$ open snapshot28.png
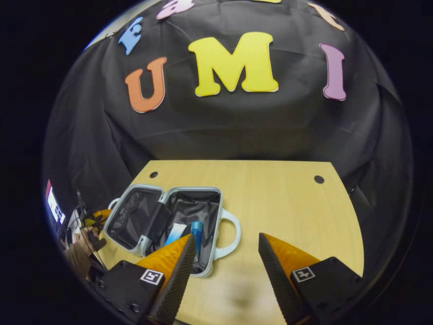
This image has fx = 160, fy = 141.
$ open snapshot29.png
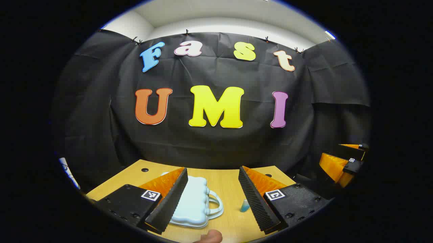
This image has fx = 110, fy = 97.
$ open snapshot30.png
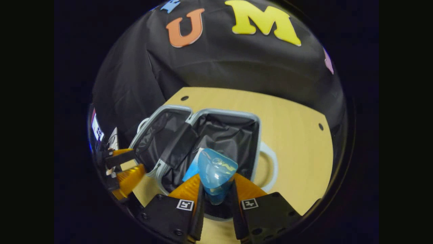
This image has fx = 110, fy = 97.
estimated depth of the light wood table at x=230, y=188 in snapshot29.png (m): 0.459
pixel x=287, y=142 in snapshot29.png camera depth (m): 0.686
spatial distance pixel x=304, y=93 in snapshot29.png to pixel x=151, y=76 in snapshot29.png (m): 1.218
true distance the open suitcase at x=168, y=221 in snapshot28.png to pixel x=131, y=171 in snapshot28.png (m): 0.956
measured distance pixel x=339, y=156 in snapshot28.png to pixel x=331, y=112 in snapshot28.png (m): 0.302
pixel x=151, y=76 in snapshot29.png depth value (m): 0.634
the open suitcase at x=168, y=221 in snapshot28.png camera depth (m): 0.491
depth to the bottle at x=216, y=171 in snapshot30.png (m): 0.095
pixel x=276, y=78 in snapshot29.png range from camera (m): 0.681
